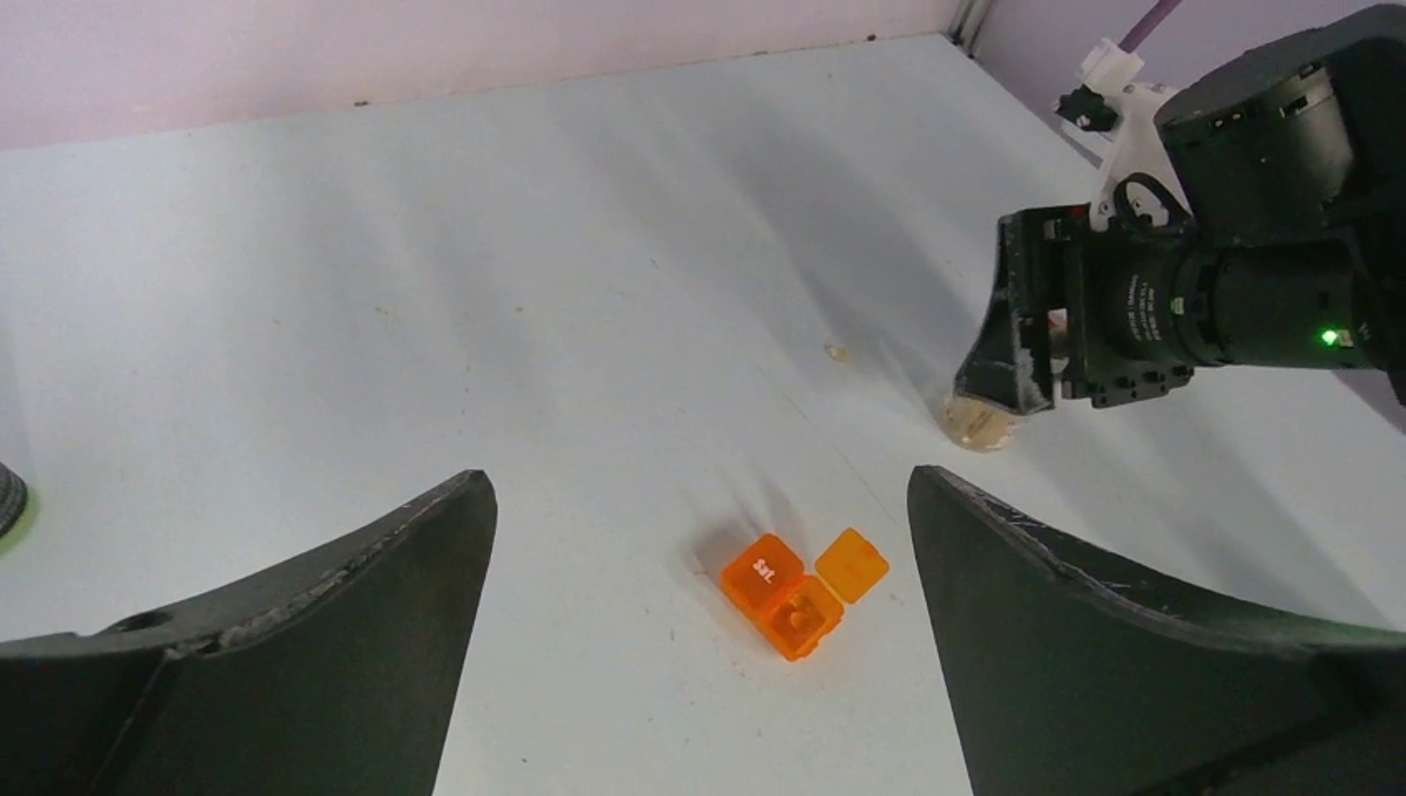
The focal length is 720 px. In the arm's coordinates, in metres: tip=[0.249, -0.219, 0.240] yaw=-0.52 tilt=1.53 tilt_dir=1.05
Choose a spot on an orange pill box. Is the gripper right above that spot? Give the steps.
Orange pill box: at (783, 597)
Going straight down, the gripper lands at: (622, 739)
Error right in the picture ≈ 0.075 m
Error up in the picture ≈ 0.065 m
Picture right, in the arm's axes = (cos(yaw), sin(yaw)) = (cos(-0.52), sin(-0.52)) = (0.868, -0.497)
Picture up, in the arm's axes = (-sin(yaw), cos(yaw)) = (0.497, 0.868)
Move = error right × picture right + error up × picture up = 0.075 × (0.868, -0.497) + 0.065 × (0.497, 0.868) = (0.097, 0.019) m
Target = tip + move = (0.249, -0.219) + (0.097, 0.019) = (0.346, -0.200) m
Length of the move = √(0.097² + 0.019²) = 0.099 m
Lined up (within 0.02 m)? 0.099 ≥ 0.02, so no
